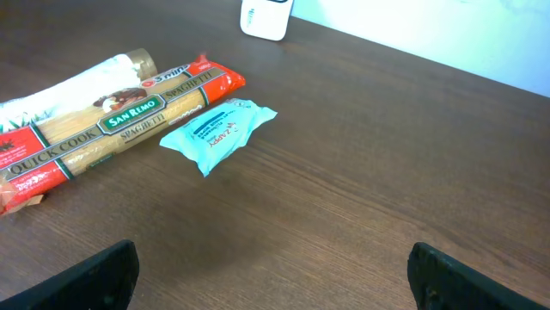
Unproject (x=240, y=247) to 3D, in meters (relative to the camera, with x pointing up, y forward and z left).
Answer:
(-0.094, 0.279, 0.032)

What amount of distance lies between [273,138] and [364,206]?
146 mm

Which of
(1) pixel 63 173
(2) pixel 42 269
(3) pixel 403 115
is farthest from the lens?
(3) pixel 403 115

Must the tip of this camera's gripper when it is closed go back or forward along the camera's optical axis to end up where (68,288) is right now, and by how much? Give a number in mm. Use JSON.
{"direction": "back", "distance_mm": 31}

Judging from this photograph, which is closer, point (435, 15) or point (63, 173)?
point (63, 173)

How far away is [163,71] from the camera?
0.448m

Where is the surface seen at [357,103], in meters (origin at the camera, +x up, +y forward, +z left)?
(0.082, 0.456, -0.140)

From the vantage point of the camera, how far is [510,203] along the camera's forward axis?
1.178 ft

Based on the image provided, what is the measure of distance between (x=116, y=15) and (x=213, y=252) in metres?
0.524

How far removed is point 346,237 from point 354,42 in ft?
1.471

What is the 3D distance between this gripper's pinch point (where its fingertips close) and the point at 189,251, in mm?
202

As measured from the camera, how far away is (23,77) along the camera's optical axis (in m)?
0.398

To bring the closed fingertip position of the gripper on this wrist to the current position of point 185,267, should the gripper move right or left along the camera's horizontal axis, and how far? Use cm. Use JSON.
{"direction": "left", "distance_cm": 8.1}

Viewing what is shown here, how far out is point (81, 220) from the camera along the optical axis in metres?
0.276

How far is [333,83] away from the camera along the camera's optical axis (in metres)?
0.484

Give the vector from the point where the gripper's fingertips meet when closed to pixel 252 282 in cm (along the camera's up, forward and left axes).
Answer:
(-8.5, 16.4, 1.9)

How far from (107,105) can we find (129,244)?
29.6 cm

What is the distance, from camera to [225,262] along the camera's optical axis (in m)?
0.268

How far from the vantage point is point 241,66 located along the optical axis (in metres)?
0.483

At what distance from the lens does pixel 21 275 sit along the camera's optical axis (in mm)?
239

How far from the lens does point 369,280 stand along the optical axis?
273 millimetres

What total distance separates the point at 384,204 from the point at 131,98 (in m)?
0.335

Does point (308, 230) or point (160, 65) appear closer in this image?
point (308, 230)

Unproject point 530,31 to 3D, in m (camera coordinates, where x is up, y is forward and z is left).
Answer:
(0.220, 0.499, -0.465)

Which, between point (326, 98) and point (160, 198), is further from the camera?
point (326, 98)

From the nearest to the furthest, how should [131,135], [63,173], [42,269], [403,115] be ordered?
[42,269], [63,173], [131,135], [403,115]

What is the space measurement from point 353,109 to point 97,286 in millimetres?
424
